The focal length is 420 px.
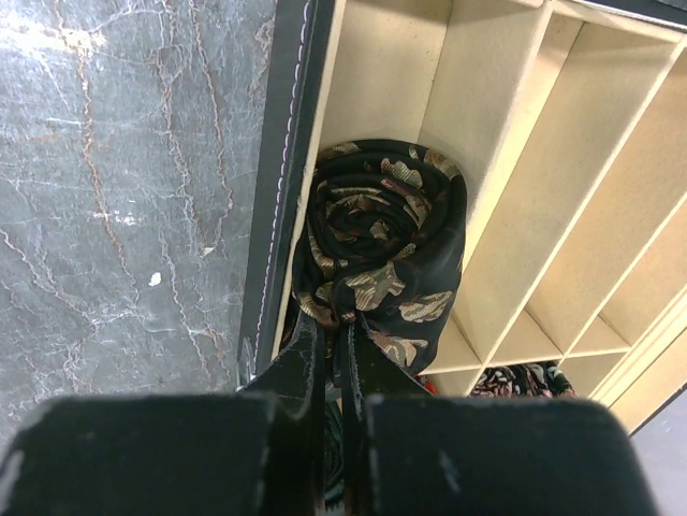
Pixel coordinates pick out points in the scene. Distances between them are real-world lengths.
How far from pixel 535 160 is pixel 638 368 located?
0.594 feet

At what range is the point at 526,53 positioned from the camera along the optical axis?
12.0 centimetres

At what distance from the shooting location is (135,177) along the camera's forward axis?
0.159m

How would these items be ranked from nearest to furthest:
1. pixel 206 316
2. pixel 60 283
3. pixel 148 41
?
pixel 148 41
pixel 60 283
pixel 206 316

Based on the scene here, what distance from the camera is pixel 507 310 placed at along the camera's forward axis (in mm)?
208

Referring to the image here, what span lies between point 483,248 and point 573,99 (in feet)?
0.274

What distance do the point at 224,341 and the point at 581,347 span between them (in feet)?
0.694

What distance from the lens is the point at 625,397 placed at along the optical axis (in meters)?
0.294

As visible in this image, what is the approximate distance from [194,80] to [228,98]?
1.3 centimetres

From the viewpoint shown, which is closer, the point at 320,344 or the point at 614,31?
the point at 320,344

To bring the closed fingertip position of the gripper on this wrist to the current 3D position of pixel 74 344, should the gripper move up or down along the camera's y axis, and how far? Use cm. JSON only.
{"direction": "down", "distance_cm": 2.0}

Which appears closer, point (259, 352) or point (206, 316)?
point (259, 352)

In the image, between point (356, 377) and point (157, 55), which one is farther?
point (157, 55)

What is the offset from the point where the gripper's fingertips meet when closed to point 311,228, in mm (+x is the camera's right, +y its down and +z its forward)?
(-8, -31, -6)

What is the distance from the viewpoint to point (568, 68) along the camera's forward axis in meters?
0.174

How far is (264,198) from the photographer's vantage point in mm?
155

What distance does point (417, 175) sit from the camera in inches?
6.09

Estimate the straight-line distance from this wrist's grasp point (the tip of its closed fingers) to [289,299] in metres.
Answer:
0.019

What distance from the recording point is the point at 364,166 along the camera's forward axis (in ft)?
0.525

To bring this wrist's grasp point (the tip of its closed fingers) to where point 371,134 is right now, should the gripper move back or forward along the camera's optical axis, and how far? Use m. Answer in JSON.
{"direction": "forward", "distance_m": 0.023}

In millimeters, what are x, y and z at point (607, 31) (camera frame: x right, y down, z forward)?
(101, -86, 157)

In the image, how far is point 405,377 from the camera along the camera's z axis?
0.087 metres

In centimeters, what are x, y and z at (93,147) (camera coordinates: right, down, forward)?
(-8.9, -4.0, 14.9)

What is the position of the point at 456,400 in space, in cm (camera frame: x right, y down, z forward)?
(1.0, 1.2, 3.5)

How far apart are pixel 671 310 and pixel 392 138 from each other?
0.673 feet

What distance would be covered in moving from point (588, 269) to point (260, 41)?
7.94 inches

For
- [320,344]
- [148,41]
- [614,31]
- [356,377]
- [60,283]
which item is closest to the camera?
[356,377]
